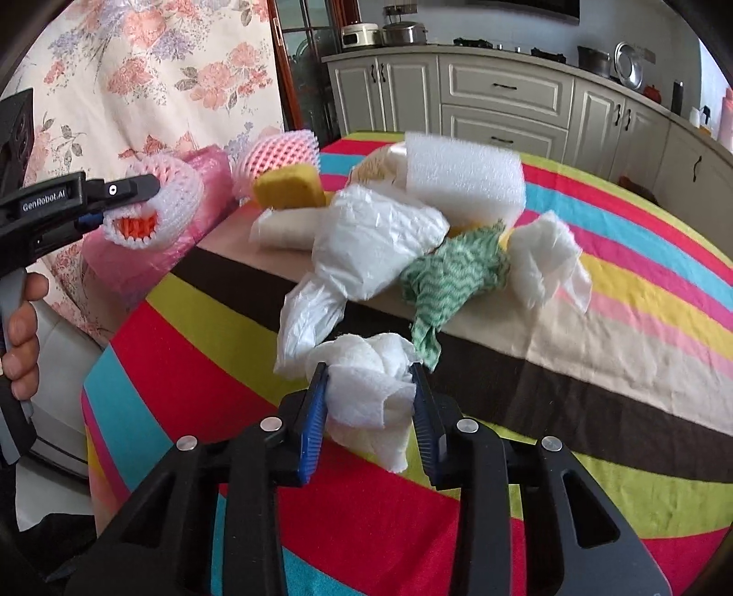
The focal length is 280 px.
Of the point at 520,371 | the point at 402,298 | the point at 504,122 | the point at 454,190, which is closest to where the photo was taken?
the point at 520,371

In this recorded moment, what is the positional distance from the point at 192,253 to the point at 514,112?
5.229 ft

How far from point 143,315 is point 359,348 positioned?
0.836ft

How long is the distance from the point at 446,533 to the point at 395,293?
0.500ft

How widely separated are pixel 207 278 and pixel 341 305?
0.528 feet

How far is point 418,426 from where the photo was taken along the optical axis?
0.095 metres

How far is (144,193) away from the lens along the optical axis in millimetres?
131

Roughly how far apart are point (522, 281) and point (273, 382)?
16.8 centimetres

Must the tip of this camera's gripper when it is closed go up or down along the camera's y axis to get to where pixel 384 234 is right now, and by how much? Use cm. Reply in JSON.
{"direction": "up", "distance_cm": 7.5}

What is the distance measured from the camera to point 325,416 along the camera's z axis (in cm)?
10.2

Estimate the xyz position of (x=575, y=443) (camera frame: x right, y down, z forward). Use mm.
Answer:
(114, 77, 110)

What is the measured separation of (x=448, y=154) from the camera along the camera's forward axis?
170mm

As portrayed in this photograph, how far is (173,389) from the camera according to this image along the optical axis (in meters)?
0.168

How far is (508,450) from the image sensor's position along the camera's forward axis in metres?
0.068

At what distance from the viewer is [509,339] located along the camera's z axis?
15.8 cm

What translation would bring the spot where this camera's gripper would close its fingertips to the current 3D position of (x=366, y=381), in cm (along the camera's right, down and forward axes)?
(-0.2, -0.7, -2.4)

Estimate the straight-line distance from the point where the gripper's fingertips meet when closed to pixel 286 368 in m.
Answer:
0.048

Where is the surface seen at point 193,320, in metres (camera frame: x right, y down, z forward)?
(-0.149, 0.015, 0.209)

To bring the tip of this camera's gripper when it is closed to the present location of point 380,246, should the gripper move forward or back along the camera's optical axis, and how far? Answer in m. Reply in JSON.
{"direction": "forward", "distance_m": 0.024}

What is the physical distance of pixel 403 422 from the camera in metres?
0.108

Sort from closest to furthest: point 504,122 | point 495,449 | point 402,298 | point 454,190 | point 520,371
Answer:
point 495,449, point 520,371, point 454,190, point 402,298, point 504,122

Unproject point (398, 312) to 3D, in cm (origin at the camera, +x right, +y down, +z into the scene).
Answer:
(2.0, 0.6, 18.5)

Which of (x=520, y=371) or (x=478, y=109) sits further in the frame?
(x=478, y=109)

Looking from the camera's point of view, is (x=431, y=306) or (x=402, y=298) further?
(x=402, y=298)

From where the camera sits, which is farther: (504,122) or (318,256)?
(504,122)

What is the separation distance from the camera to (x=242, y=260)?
248 mm

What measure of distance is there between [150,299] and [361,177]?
25.8 cm
